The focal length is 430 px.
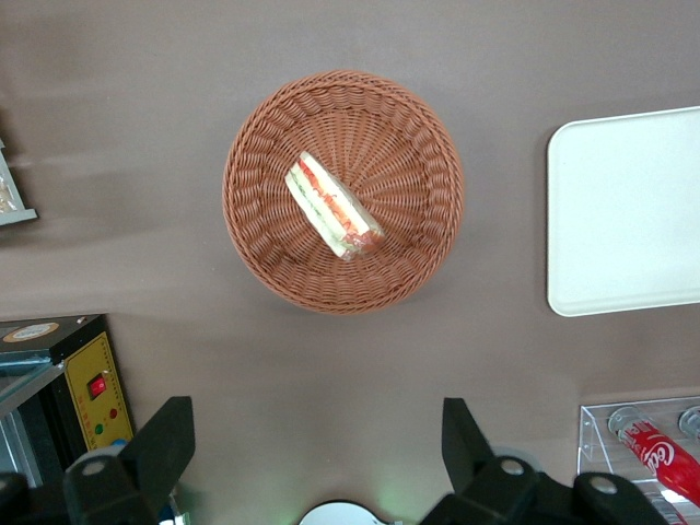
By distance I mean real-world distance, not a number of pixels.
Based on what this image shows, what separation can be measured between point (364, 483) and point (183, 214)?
19.95 inches

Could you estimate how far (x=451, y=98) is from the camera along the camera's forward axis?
21.02 inches

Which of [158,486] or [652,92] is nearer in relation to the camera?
[158,486]

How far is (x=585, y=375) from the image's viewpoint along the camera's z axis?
2.081ft

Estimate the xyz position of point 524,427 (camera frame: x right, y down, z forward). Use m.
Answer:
(0.268, 0.248, 0.659)

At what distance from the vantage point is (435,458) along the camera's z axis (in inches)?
26.63

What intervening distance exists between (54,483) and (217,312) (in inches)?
20.62

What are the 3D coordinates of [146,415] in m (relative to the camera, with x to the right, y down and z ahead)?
(-0.324, 0.230, 0.661)

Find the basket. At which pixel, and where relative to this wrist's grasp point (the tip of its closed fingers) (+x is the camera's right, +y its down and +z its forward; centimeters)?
(263, 264), offset (-10.3, -5.8, 38.1)

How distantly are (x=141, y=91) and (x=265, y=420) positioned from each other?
19.56 inches

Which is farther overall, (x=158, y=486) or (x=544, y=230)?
(x=544, y=230)

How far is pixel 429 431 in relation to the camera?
66.3 cm

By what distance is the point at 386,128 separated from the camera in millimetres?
530

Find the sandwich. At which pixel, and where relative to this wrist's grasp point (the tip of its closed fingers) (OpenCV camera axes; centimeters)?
(333, 205), offset (-1.0, -12.3, 31.1)

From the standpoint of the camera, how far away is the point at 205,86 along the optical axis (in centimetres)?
53.3

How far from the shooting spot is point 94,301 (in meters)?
0.611

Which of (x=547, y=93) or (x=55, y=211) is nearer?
(x=547, y=93)

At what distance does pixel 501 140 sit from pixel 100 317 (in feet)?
1.990

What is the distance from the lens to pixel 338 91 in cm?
49.0
